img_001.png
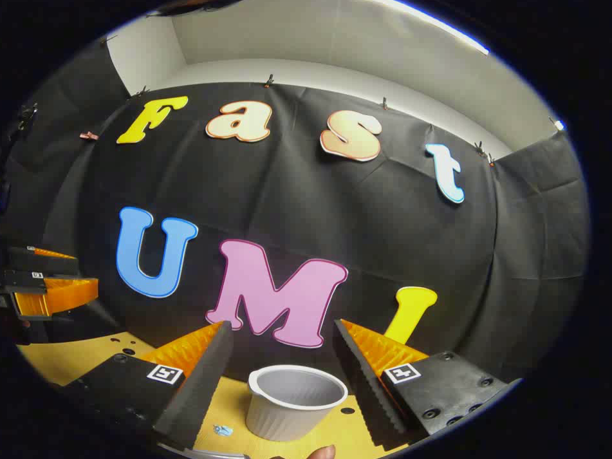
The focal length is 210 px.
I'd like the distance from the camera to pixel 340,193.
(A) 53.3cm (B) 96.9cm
A
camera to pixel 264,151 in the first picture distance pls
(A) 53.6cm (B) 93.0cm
A
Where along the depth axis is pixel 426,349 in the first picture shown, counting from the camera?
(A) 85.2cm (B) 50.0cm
B
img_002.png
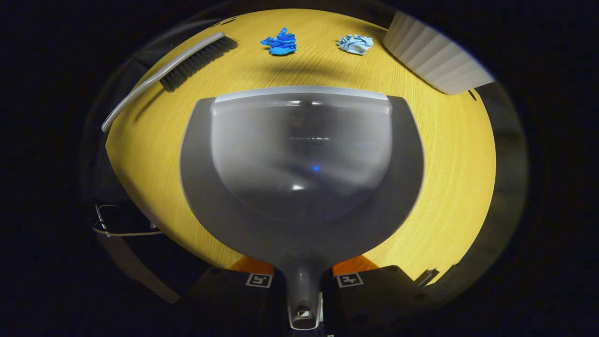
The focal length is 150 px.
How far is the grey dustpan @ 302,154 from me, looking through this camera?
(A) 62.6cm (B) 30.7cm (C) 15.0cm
C
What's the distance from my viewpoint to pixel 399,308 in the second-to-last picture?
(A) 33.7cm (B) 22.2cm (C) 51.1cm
C
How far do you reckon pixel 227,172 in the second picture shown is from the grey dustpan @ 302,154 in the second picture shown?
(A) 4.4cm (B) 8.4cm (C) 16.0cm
B
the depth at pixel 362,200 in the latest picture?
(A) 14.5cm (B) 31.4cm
A
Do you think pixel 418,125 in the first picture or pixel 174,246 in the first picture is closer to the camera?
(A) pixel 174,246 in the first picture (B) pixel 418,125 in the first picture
A
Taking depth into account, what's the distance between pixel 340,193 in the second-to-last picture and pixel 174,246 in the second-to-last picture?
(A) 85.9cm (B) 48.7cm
B
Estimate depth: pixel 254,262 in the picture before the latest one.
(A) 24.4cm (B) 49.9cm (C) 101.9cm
B
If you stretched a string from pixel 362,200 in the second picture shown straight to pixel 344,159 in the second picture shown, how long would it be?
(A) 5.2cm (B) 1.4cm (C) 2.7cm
A
